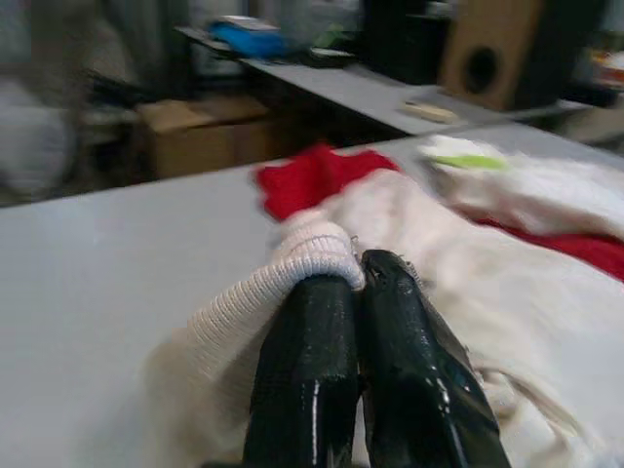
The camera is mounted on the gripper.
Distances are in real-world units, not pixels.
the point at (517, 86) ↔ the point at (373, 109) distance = 0.343m.
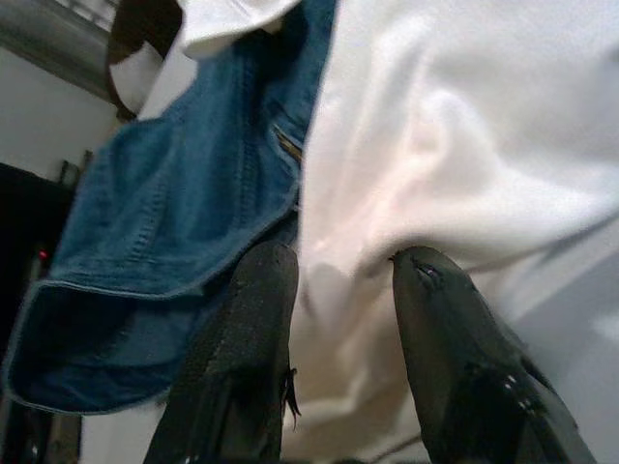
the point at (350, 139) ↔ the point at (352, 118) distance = 0.007m.
